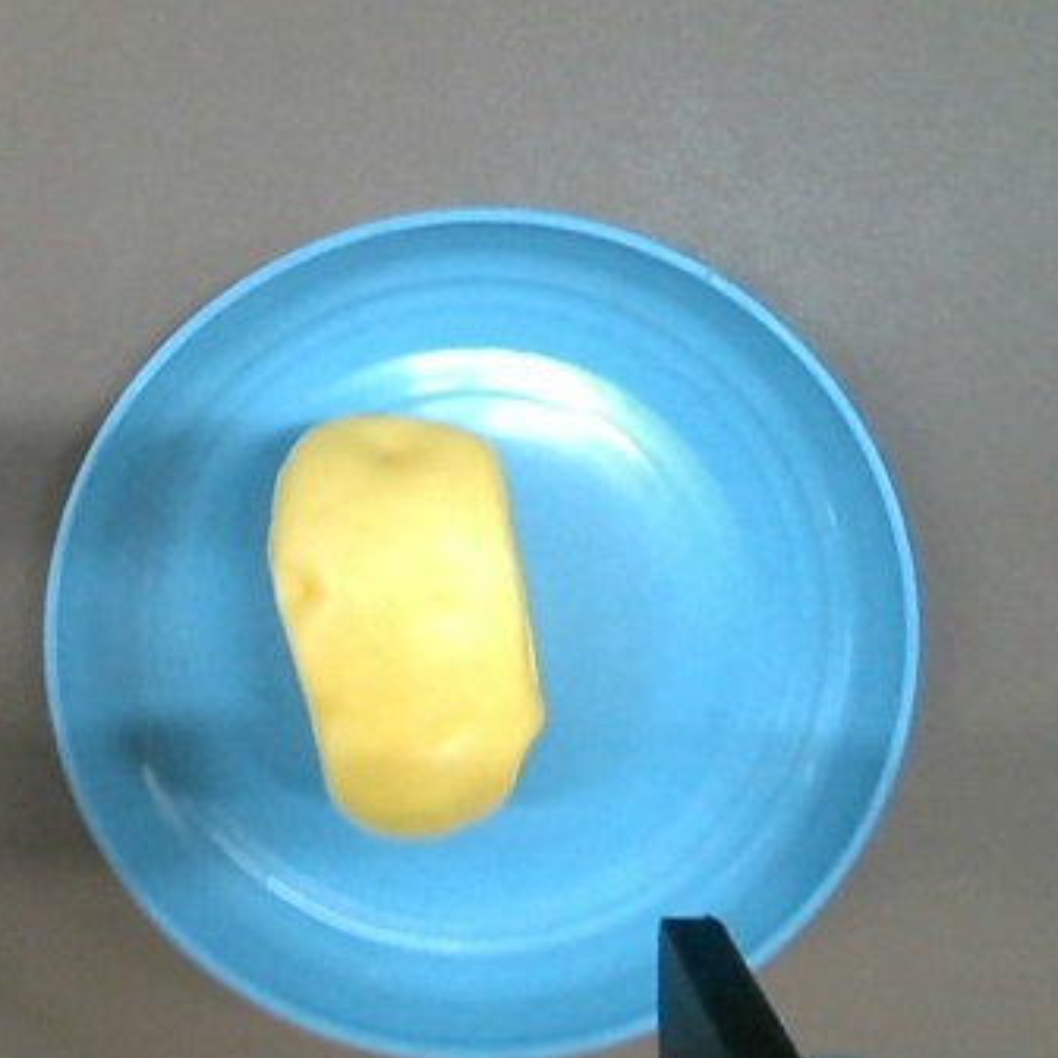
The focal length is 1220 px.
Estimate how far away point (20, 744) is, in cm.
30.4
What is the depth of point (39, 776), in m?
0.305
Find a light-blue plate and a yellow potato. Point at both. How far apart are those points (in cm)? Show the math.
Light-blue plate: pixel (700, 492), depth: about 28.6 cm
Yellow potato: pixel (392, 540), depth: about 24.6 cm
Difference in the image plane: about 7.3 cm
Depth difference = 28.6 - 24.6 = 4.0 cm
Total distance = sqrt(difference in the image plane^2 + depth difference^2) = sqrt(7.3^2 + 4.0^2) = 8.3 cm
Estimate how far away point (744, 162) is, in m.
0.284
